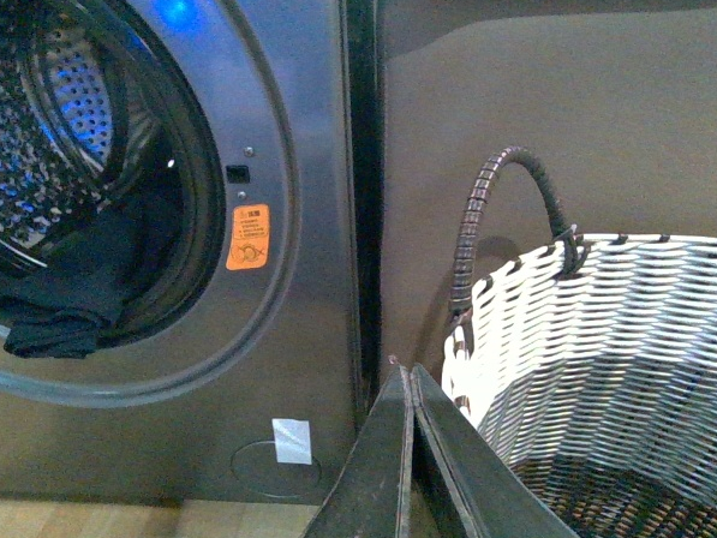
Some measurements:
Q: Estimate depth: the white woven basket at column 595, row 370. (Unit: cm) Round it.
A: 45 cm, roughly.
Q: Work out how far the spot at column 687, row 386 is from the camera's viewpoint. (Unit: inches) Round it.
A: It's roughly 18 in from the lens.
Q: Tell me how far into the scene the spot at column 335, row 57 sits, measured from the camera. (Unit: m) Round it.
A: 0.33 m.
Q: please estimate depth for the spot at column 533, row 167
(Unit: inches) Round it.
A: About 12 in from the camera.
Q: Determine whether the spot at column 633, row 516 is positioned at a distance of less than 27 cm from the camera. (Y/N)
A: N.
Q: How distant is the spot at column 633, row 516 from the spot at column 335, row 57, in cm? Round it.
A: Looks like 56 cm.
